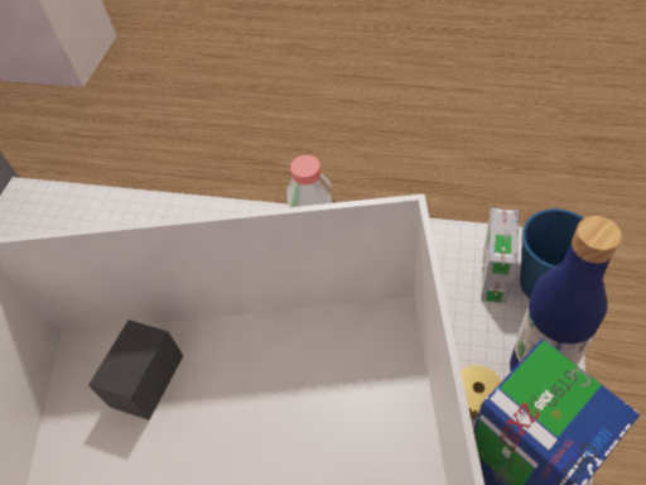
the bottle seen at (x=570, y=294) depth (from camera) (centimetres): 47.1
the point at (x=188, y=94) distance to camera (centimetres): 205.2
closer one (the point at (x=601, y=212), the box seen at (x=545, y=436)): box seen at (x=545, y=436)
